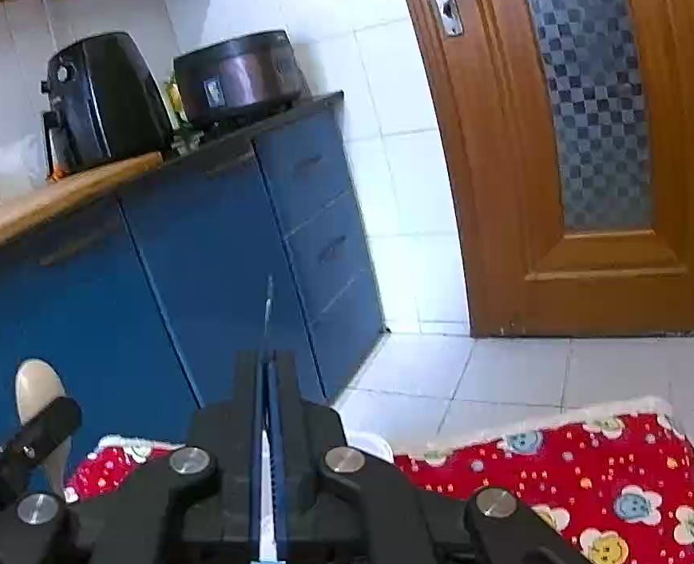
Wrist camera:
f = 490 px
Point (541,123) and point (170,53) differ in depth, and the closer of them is point (541,123).
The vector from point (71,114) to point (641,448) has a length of 1.07 metres.
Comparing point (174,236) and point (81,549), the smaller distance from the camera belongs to point (81,549).
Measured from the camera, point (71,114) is 0.85 metres away.
